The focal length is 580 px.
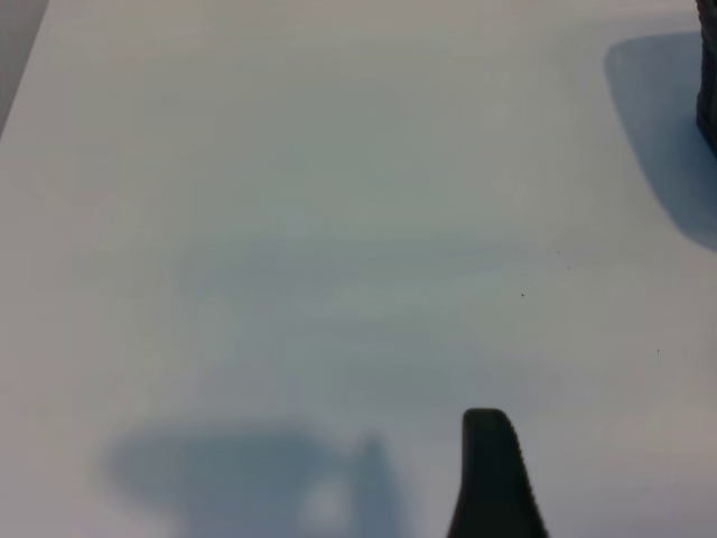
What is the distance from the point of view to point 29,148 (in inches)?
17.69

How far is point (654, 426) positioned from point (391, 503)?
0.493 feet

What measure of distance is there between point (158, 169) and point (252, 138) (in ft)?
0.241

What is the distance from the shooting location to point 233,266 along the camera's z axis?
0.386 meters

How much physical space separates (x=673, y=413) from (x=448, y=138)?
23.7 centimetres

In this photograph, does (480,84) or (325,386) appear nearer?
(325,386)

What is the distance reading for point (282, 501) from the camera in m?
0.306

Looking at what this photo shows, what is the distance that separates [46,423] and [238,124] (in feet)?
0.808

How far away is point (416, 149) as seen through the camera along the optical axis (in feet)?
1.426

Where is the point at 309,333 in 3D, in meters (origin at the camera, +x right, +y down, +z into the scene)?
(-0.034, 0.049, 0.357)

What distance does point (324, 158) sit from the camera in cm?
43.3

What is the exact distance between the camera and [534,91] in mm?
463

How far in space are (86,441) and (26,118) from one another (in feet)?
0.919

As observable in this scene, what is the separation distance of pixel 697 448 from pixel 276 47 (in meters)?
0.426

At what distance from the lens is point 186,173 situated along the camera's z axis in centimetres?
43.1

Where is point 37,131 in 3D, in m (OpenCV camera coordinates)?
(-0.257, -0.096, 0.458)

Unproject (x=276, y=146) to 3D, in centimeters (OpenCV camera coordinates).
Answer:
(-6.8, -8.2, 44.2)

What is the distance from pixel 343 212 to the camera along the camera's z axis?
40.6 centimetres

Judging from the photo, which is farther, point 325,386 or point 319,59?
point 319,59

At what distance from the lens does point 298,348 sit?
0.352 metres
